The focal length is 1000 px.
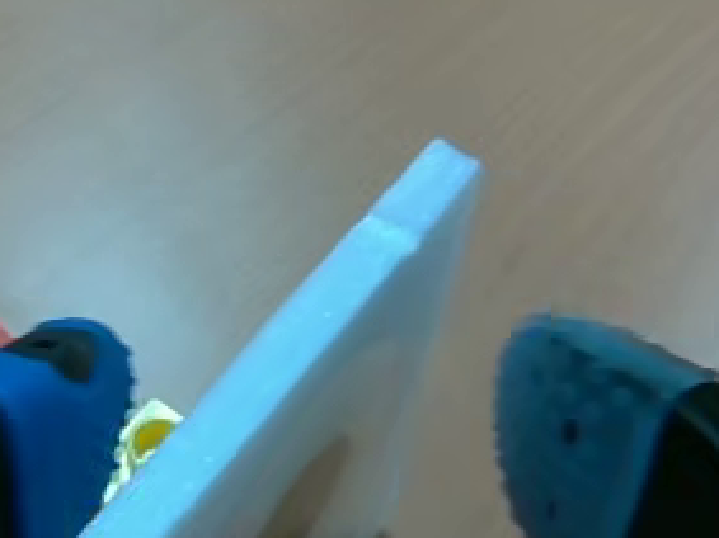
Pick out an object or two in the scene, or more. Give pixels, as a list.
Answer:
- yellow block (148, 440)

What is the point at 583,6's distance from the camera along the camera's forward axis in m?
0.24

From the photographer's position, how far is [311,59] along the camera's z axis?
0.723ft

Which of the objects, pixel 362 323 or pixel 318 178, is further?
pixel 318 178

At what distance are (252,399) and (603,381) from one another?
1.89 inches

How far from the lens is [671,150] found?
0.22 m

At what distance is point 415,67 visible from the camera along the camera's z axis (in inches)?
8.79

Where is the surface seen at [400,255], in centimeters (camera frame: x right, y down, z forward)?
(0.4, -0.1, 9.4)

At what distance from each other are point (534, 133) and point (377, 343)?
4.92 inches

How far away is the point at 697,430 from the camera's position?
103 mm

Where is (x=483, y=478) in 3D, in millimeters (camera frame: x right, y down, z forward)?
(20, 35, 168)

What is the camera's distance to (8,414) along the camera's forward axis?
101mm

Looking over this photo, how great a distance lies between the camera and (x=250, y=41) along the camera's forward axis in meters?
0.22

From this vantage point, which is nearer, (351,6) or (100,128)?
(100,128)

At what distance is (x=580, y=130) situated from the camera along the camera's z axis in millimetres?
218

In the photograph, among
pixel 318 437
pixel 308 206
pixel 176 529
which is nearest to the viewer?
pixel 176 529

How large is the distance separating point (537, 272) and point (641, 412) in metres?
0.09

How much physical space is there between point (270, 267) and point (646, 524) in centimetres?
9.3
